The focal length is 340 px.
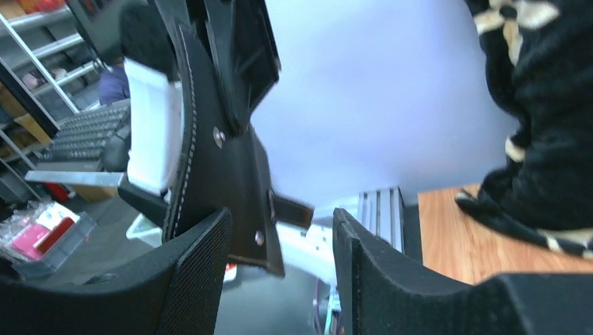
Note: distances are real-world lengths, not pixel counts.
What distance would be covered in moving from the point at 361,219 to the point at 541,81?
40.6 centimetres

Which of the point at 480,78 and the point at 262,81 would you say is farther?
the point at 480,78

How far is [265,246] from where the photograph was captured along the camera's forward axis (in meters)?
0.186

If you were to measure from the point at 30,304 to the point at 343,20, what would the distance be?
62.0cm

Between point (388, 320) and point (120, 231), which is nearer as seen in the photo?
point (388, 320)

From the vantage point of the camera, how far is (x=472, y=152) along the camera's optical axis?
67.4cm

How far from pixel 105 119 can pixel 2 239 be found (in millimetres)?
3210

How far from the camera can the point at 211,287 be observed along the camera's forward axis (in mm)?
113

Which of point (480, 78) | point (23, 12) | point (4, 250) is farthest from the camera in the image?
point (23, 12)

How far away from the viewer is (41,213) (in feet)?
10.252

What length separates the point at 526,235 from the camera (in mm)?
527

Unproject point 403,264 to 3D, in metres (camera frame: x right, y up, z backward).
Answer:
(0.026, -0.024, -0.084)

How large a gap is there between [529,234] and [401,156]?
0.271 meters

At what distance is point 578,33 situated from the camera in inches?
14.75

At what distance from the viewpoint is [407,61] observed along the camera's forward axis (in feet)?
1.981

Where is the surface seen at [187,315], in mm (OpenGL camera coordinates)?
(-29, -39, -88)

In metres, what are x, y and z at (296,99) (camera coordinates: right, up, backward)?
(0.001, 0.138, -0.693)

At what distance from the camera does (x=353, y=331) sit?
0.095 metres

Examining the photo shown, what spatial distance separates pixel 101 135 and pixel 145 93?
45.1 cm

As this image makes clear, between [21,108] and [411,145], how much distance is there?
458.5cm

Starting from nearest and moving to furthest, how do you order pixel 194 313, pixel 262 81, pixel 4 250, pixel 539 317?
1. pixel 539 317
2. pixel 194 313
3. pixel 262 81
4. pixel 4 250

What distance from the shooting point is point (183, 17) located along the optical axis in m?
0.193

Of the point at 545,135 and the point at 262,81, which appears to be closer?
the point at 262,81
